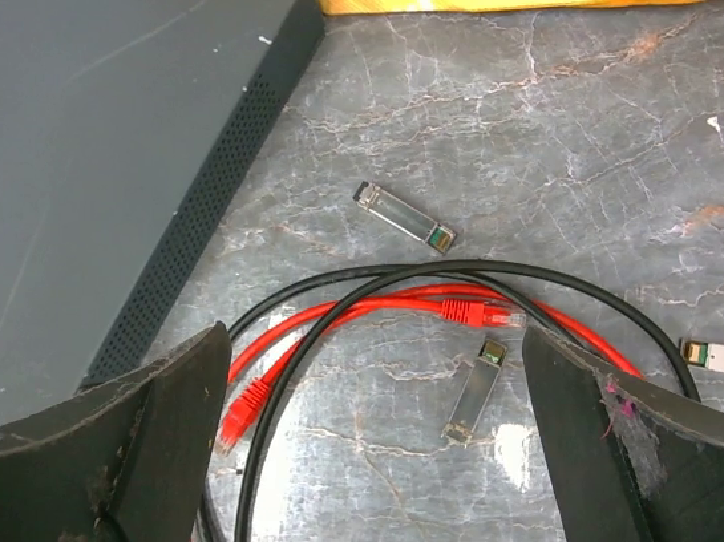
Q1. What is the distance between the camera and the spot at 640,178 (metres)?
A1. 0.269

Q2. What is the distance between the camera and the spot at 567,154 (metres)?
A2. 0.278

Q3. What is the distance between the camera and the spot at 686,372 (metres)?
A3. 0.246

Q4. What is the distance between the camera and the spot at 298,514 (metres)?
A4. 0.282

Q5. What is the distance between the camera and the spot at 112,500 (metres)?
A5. 0.086

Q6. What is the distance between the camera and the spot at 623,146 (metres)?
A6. 0.273

